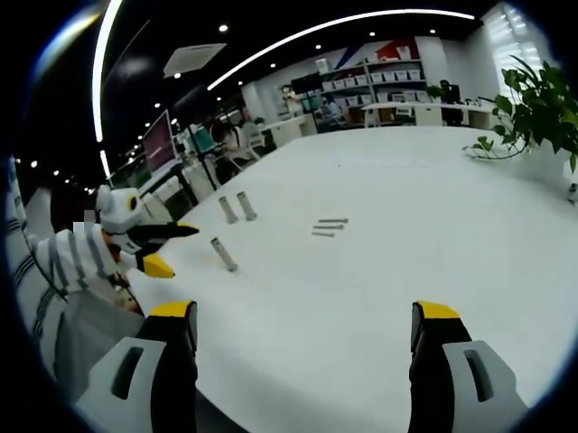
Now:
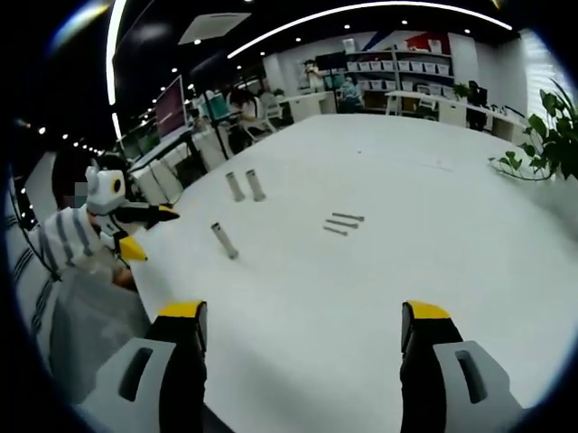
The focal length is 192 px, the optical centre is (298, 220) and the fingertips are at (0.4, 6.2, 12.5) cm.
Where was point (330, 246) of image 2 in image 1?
[319, 250]
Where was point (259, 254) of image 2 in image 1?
[257, 266]
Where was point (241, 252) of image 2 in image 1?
[240, 265]
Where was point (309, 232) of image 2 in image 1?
[299, 240]
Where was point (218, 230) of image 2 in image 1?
[217, 244]
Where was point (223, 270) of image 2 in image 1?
[223, 282]
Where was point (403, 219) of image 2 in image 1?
[384, 216]
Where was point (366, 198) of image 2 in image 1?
[348, 203]
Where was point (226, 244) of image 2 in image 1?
[225, 259]
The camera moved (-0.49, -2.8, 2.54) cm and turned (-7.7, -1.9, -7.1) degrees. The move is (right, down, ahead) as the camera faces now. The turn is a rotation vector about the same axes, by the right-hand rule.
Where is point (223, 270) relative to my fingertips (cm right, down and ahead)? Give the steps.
In image 1: (223, 282)
Lens distortion: too large to triangulate
Depth ≈ 26.3 cm
Right of the camera ≈ -11.1 cm
Down from the camera ≈ 7.4 cm
Offset = (right, down, depth) - fingertips = (-11.1, 7.4, 26.3) - (0.4, 6.2, 12.5) = (-11.5, 1.2, 13.8) cm
Between the fingers? no
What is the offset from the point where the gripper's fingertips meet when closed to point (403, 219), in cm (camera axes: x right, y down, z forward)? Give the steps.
In image 1: (384, 216)
Lens distortion: significant, but it mostly cancels in the depth
Corrected for the turn = (384, 216) rotated by (7.7, 1.9, 7.1) degrees = (394, 201)
Parallax in y = 201 - 219 = -18 px
Pixels from centre = 201 - 220 = -19 px
Depth = (focal length * move down - pixels from centre * move ahead) / parallax = (192 * (-2.8) - (-19) * 2.54) / (-18) = (-537.6 - (-48.26)) / (-18) = -489.34 / (-18) = 27.2 cm
Right of the camera ≈ 16.6 cm
Down from the camera ≈ -0.2 cm
Offset = (right, down, depth) - fingertips = (16.6, -0.2, 27.2) - (0.4, 6.2, 12.5) = (16.2, -6.4, 14.7) cm
Between the fingers? no
